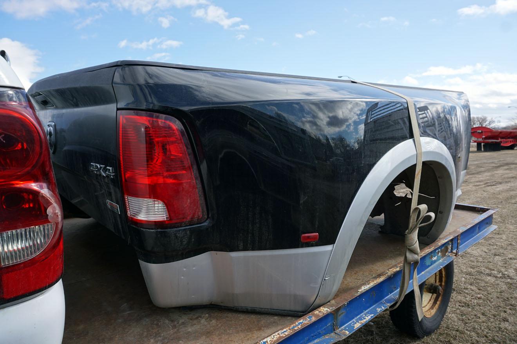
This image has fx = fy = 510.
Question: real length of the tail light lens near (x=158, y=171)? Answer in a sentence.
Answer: The overall length of the tail light lens near (x=158, y=171) works out to 0.40 metres.

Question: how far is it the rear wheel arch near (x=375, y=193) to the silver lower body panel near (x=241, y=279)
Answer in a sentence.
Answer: The Euclidean distance from the rear wheel arch near (x=375, y=193) to the silver lower body panel near (x=241, y=279) measures 0.63 metres.

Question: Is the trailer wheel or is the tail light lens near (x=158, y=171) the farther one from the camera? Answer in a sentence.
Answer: Of the trailer wheel and the tail light lens near (x=158, y=171), the one sitting further away is the trailer wheel.

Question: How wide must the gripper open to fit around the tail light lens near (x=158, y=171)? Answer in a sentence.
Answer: Width-wise, the tail light lens near (x=158, y=171) comes in at 0.25 metres.

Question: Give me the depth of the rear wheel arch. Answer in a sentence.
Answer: The rear wheel arch sits 2.01 metres from the camera.

